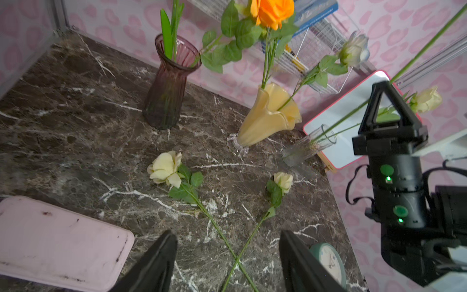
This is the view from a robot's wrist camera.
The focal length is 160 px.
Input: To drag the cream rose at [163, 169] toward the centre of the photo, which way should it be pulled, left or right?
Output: right
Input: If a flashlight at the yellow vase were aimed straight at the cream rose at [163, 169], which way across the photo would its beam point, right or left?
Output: left
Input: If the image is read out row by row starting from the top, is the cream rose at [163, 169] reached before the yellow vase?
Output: no
